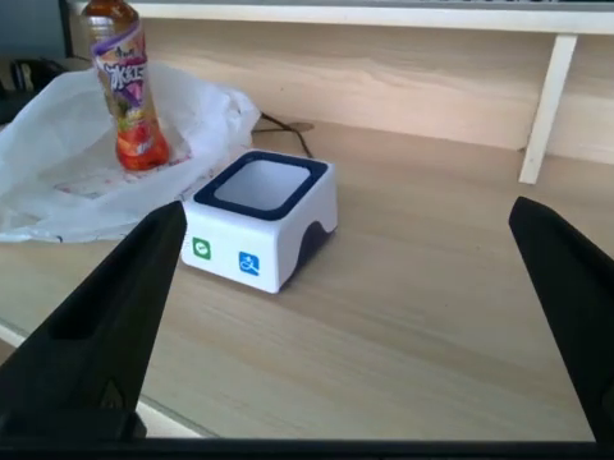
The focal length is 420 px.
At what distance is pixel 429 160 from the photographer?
54.4cm

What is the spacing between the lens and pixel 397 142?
603 millimetres

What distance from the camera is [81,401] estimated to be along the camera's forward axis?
68 millimetres

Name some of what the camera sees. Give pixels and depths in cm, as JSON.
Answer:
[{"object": "white barcode scanner", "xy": [259, 219], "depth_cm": 31.5}, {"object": "white shopping bag", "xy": [28, 179], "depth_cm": 50.0}, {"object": "drink bottle", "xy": [123, 83], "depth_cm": 50.1}]

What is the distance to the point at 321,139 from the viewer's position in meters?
0.627

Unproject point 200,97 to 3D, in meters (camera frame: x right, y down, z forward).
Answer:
(-0.150, -0.184, 0.587)

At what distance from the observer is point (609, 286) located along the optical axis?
3.36 inches

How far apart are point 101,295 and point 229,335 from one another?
22.9 cm

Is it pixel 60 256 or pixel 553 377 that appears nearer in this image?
pixel 553 377

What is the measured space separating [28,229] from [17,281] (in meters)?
0.047

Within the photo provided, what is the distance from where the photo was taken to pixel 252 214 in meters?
0.321

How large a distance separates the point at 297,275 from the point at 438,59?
1.277ft

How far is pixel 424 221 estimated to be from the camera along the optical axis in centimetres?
41.8

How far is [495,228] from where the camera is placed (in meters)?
0.403

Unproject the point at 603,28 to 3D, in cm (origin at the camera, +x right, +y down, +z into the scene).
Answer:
(27.7, -18.9, 38.2)

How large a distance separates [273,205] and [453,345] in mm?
169

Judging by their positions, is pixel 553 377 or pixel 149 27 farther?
pixel 149 27

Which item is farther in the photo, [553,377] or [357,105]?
[357,105]
